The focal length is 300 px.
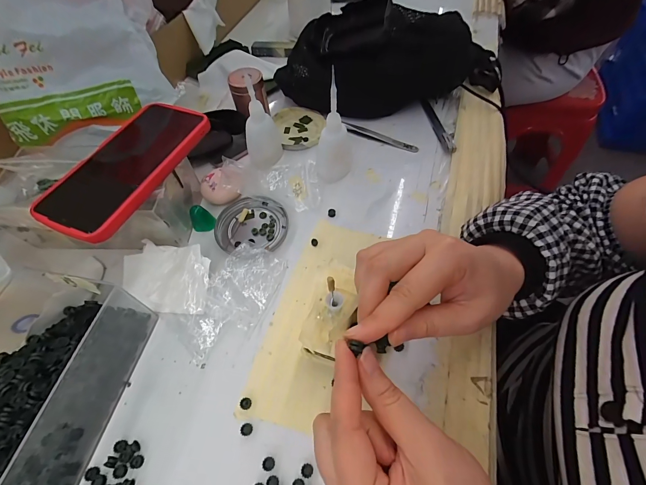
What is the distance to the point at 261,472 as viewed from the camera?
8.86 inches

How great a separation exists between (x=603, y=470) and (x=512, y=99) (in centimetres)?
97.8

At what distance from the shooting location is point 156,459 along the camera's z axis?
232 millimetres

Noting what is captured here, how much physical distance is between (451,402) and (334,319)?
115 millimetres

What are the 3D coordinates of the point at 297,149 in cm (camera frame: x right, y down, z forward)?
(-3.4, -12.3, 40.3)

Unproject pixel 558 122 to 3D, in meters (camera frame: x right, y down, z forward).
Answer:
(0.746, -0.381, 0.963)

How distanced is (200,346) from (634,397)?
308mm

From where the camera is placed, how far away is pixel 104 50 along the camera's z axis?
0.363m

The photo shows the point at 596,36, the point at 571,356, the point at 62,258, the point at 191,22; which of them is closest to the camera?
the point at 571,356

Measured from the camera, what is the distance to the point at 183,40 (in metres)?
0.478

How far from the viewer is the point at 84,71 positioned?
364 mm

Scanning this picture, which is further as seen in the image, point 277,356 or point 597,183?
point 597,183

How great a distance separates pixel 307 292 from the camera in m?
0.300

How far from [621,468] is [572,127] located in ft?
3.679

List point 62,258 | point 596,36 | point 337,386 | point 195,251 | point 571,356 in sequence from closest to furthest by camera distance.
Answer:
point 337,386
point 571,356
point 195,251
point 62,258
point 596,36

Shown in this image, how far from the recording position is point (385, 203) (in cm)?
35.8

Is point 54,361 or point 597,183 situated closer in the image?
point 54,361

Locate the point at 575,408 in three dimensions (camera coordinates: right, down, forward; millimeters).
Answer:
(175, 115, 211)

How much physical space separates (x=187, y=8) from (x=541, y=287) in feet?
1.936

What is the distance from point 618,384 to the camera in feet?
0.627

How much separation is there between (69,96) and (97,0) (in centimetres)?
11.9

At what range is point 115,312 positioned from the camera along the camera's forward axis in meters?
0.287

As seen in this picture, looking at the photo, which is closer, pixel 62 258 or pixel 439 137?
pixel 62 258
